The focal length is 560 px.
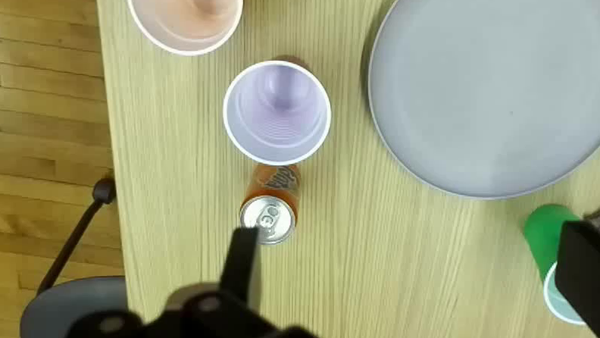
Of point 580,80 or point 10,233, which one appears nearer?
point 580,80

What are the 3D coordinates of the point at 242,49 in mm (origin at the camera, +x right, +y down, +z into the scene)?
(-59, -123, 578)

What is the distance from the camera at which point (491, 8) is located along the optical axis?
0.546 m

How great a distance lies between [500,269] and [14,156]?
1.346 metres

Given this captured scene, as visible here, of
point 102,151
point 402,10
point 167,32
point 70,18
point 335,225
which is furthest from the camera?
point 102,151

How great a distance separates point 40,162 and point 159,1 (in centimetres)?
117.8

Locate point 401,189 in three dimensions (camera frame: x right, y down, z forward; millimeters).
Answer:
(114, 23, 618)

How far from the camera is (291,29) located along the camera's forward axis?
1.860 ft

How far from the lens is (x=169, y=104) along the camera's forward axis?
604 millimetres

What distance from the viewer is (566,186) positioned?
0.604 m

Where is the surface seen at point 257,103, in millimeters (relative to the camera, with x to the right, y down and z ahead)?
(-43, -66, 568)

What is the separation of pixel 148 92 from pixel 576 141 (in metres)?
0.457

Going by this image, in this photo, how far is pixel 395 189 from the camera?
61.8 centimetres

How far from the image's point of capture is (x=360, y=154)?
1.994 ft

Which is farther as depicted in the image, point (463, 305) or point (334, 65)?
point (463, 305)

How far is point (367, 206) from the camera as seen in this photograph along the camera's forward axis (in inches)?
24.74

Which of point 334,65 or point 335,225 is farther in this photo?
point 335,225

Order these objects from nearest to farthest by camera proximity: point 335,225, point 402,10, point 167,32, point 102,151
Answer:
point 167,32, point 402,10, point 335,225, point 102,151

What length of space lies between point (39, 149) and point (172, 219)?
1.026m

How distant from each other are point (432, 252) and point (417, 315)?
8.8 cm

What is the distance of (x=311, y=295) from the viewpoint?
674 mm

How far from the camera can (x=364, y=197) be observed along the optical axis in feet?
2.048

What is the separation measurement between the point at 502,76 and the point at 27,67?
1257 millimetres
